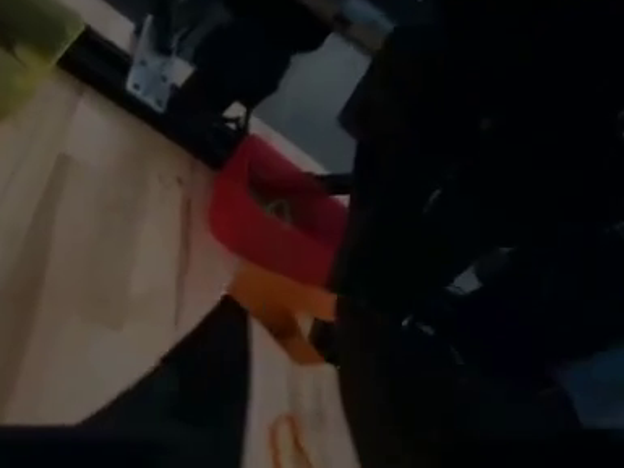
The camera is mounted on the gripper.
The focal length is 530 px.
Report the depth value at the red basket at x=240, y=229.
The red basket at x=240, y=229 sits about 0.542 m away.
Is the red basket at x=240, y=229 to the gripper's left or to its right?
Left, as far as I can tell.
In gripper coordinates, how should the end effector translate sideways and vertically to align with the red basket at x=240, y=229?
Shift 0.022 m to the left and 0.125 m down.
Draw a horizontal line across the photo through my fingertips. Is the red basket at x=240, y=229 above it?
Yes.
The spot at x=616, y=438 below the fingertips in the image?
Yes.
